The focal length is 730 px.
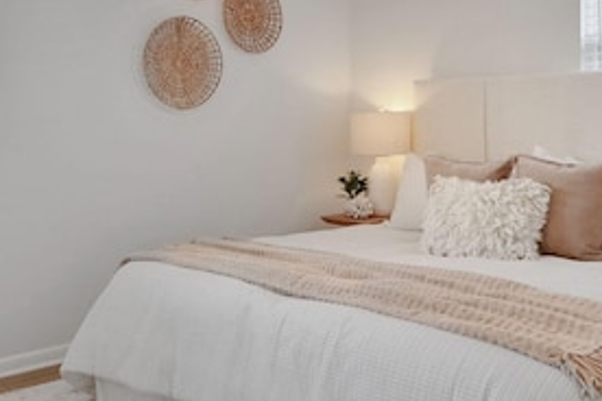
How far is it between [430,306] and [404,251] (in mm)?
1042

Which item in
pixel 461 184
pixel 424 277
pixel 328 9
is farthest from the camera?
pixel 328 9

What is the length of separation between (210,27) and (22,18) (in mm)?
1104

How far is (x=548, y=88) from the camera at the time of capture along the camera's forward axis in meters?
3.82

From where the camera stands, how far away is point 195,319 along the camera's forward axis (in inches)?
101

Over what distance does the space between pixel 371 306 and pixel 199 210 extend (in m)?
2.24

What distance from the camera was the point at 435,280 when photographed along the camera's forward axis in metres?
2.51

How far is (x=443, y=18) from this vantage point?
4431 millimetres

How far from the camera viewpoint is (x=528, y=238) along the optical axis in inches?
117

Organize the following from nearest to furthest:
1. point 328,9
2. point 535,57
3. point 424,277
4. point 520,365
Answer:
point 520,365 < point 424,277 < point 535,57 < point 328,9

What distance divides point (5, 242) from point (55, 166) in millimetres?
434

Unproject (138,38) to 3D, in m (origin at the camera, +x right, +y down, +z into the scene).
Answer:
(-0.89, -0.89, 3.89)

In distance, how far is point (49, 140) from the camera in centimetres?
363

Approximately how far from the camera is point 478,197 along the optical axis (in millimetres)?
3116

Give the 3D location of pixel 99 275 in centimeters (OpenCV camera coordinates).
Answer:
(-106, 38, 388)

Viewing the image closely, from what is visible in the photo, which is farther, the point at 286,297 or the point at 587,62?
the point at 587,62

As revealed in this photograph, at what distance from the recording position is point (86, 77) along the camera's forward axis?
12.2 feet

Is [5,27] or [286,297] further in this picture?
[5,27]

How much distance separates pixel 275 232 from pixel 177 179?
32.8 inches

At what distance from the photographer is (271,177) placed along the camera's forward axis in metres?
4.61

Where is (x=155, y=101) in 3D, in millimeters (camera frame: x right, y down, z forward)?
(-808, -558, 4006)

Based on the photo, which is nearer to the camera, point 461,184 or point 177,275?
point 177,275

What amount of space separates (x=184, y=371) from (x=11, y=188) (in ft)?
5.04
